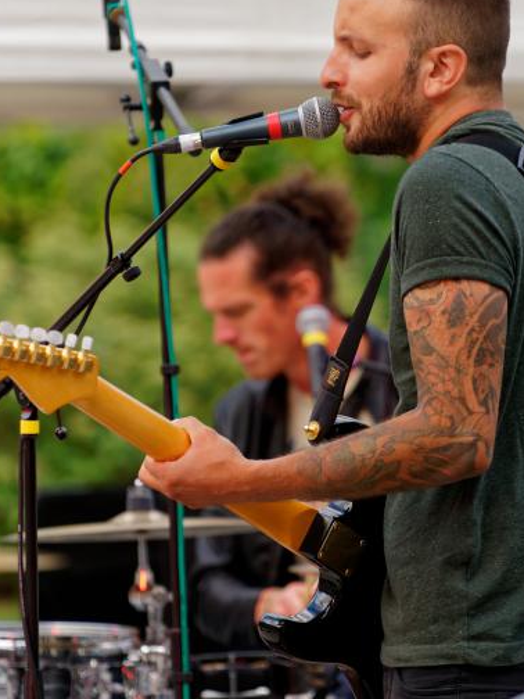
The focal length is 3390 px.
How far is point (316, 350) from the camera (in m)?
7.961
